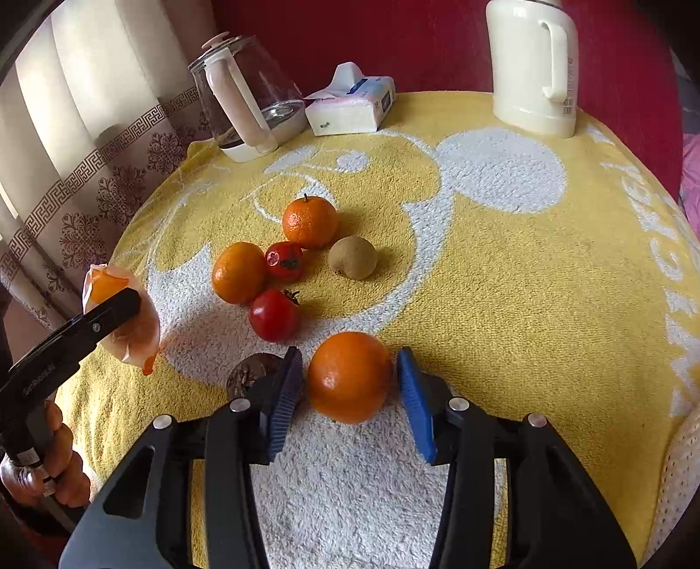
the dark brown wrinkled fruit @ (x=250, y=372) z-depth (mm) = 124
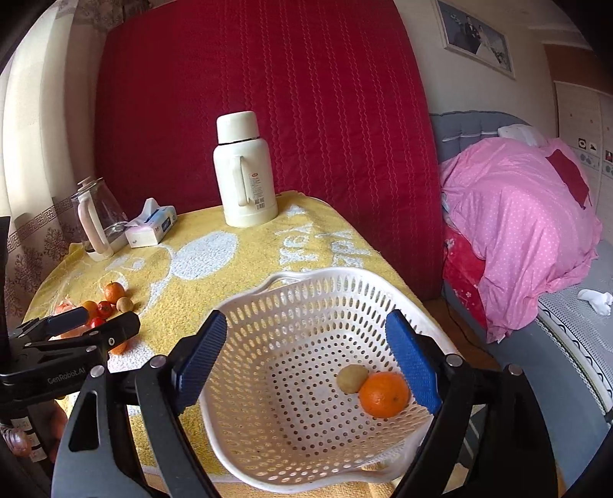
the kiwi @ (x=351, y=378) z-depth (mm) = 171
